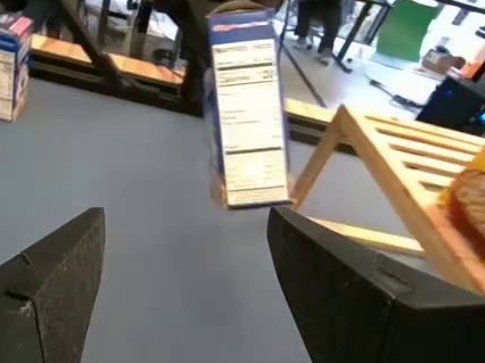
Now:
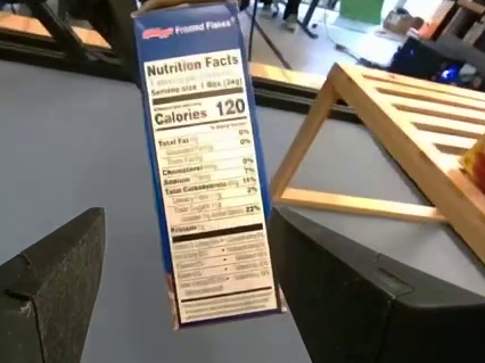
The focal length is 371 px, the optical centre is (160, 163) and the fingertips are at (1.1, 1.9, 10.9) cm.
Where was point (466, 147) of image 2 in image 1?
[450, 186]
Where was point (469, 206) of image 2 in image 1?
[438, 236]
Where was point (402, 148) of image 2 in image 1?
[390, 184]
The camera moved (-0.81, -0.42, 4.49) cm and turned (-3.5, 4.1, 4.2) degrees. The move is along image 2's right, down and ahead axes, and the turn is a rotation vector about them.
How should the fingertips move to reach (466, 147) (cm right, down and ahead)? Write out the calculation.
In image 1: (450, 186)
Lens distortion: small
With the camera's turn undone = (450, 186) rotated by (3.5, -4.1, -4.2) degrees = (409, 143)
Shift in x = 409 − 466 = -57 px
Pixels from centre = 409 − 160 = 249 px
Depth = (focal length × move right − pixels from centre × move ahead) ÷ shift = (371 × (-0.81) − 249 × 4.49) ÷ (-57) = (-300.51 − 1118.01) ÷ (-57) = -1418.52 ÷ (-57) = 24.9 cm
Right of the camera ≈ 20.9 cm
Down from the camera ≈ -1.1 cm
From the fingertips = (right, down, depth) − fingertips = (20.9, -1.1, 24.9) − (1.1, 1.9, 10.9) = (19.8, -3.0, 14.0) cm
Between the fingers? no
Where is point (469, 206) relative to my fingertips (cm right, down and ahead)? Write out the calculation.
In image 1: (438, 236)
Lens distortion: small
With the camera's turn undone = (438, 236) rotated by (3.5, -4.1, -4.2) degrees = (400, 191)
Shift in x = 400 − 469 = -69 px
Pixels from centre = 400 − 160 = 240 px
Depth = (focal length × move right − pixels from centre × move ahead) ÷ shift = (371 × (-0.81) − 240 × 4.49) ÷ (-69) = (-300.51 − 1077.6) ÷ (-69) = -1378.11 ÷ (-69) = 20.0 cm
Right of the camera ≈ 17.0 cm
Down from the camera ≈ 2.4 cm
From the fingertips = (right, down, depth) − fingertips = (17.0, 2.4, 20.0) − (1.1, 1.9, 10.9) = (15.9, 0.5, 9.1) cm
Between the fingers? no
